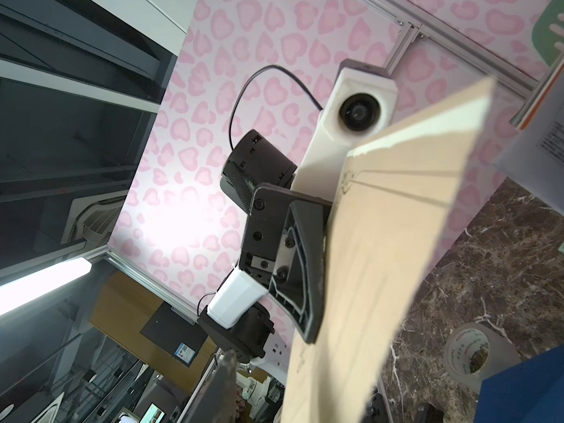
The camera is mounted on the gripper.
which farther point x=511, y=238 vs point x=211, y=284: point x=211, y=284
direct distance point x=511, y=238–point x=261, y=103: 676 millimeters
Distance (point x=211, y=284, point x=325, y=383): 894 millimeters
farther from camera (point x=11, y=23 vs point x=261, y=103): point x=11, y=23
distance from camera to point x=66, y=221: 2256 millimeters
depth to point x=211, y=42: 752 millimeters
